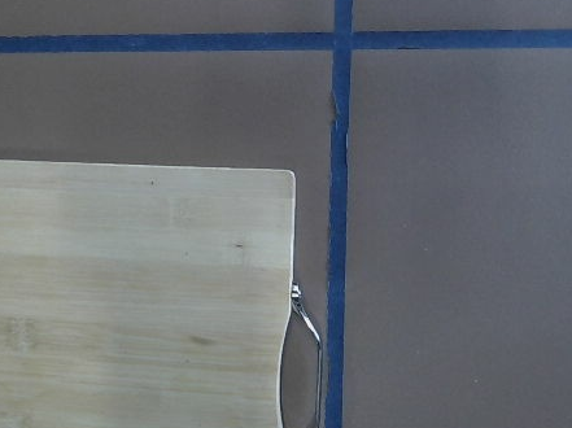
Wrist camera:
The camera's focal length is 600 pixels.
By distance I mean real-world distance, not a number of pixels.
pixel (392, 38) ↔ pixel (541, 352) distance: 19.6 cm.
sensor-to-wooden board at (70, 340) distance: 34.8 cm.
